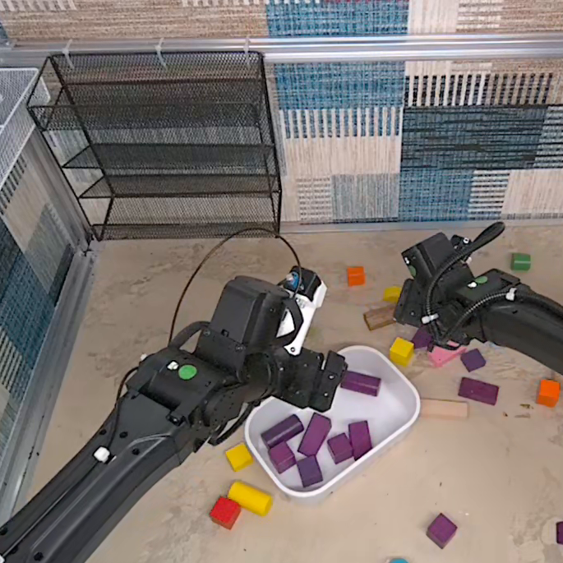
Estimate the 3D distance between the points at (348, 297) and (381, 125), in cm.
31.1
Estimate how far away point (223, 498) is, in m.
0.880
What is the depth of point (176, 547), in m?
0.856
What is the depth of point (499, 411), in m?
0.981
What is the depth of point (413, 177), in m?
1.191
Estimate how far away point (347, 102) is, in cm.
106.6
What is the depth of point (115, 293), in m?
1.134
